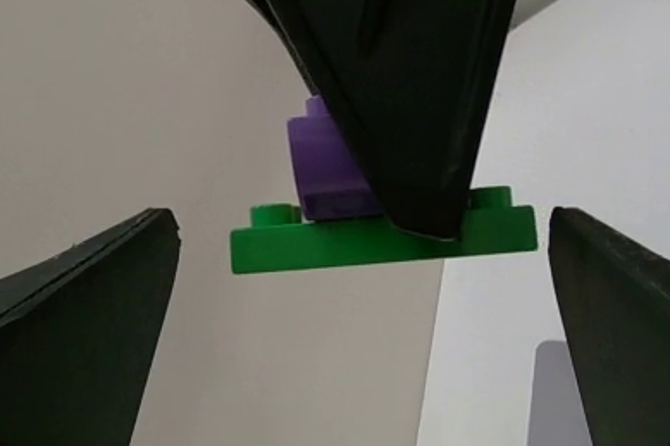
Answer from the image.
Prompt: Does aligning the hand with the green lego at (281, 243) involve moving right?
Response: no

